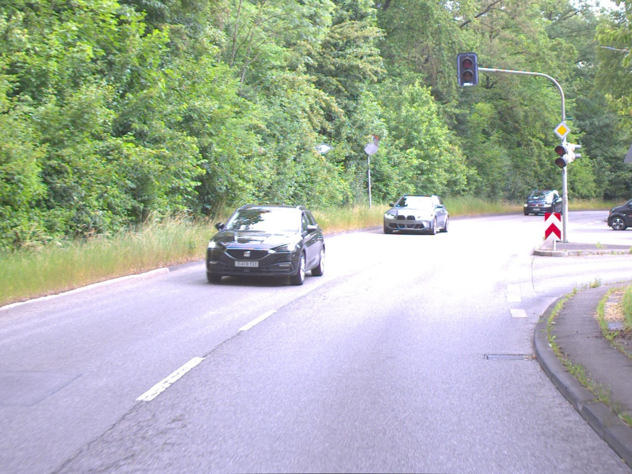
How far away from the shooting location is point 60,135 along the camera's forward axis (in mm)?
24531

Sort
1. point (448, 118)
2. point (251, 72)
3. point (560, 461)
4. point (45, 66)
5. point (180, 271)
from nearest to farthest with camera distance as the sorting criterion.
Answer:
point (560, 461) < point (45, 66) < point (180, 271) < point (251, 72) < point (448, 118)

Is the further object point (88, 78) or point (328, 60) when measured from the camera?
point (328, 60)

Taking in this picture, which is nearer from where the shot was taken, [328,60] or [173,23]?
[173,23]

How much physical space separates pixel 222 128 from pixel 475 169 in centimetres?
3986

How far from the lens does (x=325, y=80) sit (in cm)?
4783

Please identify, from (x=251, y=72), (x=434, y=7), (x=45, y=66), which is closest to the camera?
(x=45, y=66)

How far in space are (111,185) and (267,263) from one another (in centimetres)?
343

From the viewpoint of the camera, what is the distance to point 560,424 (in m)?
9.83

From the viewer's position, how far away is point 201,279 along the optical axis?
84.4 ft

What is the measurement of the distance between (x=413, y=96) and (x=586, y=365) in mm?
53814

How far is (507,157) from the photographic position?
3123 inches

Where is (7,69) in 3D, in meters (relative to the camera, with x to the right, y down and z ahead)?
(-5.15, -2.78, 22.64)

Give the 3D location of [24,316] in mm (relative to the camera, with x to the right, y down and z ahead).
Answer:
(-3789, 1021, 17647)

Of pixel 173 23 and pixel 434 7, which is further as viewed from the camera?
pixel 434 7

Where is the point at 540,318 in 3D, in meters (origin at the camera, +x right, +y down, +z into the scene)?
(3.17, 1.15, 19.12)

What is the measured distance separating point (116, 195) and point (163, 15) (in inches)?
320

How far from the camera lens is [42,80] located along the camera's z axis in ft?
81.1

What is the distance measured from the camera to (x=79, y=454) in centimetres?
837

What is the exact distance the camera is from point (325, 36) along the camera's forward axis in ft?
146

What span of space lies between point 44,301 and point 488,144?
62407 millimetres

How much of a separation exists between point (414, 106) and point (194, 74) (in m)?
35.2

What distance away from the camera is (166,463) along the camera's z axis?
26.8 feet
